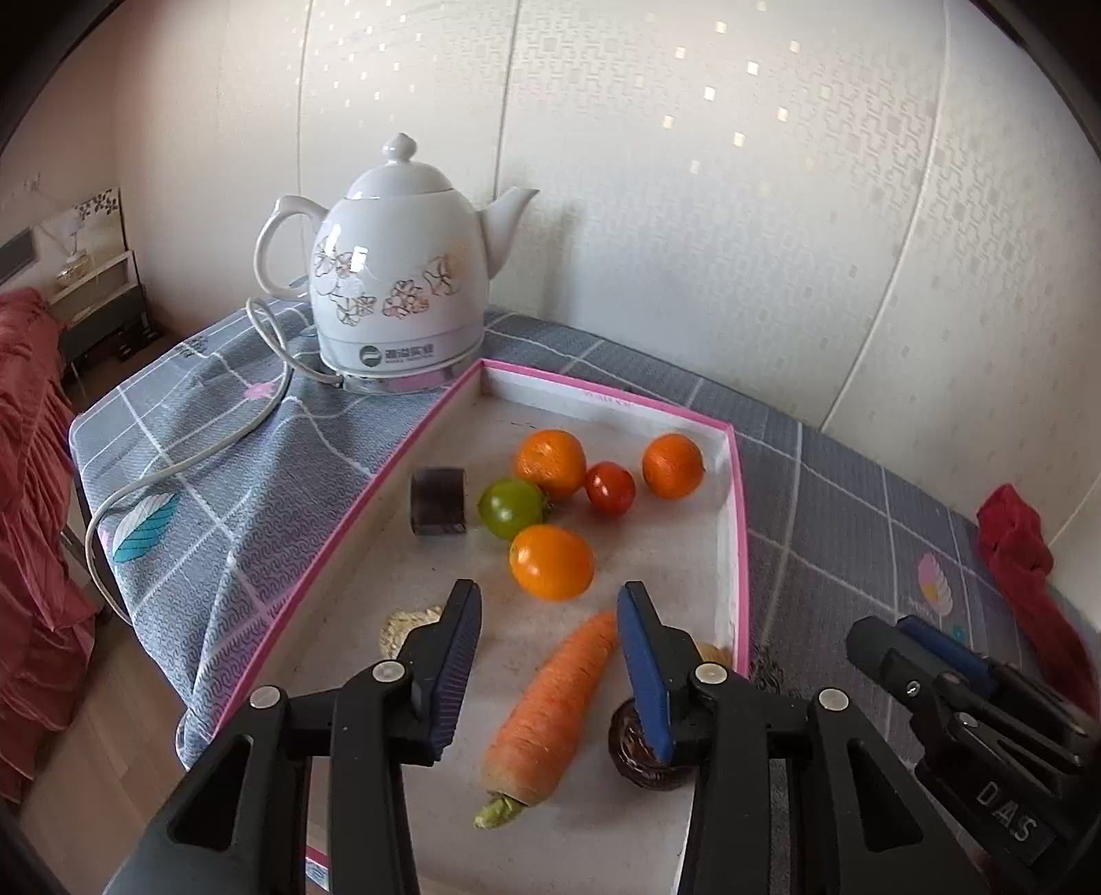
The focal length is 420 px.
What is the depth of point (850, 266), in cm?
25.6
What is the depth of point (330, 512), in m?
0.215
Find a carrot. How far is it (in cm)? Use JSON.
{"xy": [533, 747], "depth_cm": 12.3}
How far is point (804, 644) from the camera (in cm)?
19.1
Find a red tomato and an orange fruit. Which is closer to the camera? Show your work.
Red tomato: pixel (610, 486), depth ~ 22.7 cm
Orange fruit: pixel (552, 564), depth ~ 17.2 cm
Comparison: 17.2 < 22.7
Closer to the camera: orange fruit
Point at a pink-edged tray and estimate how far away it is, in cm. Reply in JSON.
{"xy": [602, 837], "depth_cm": 12.0}
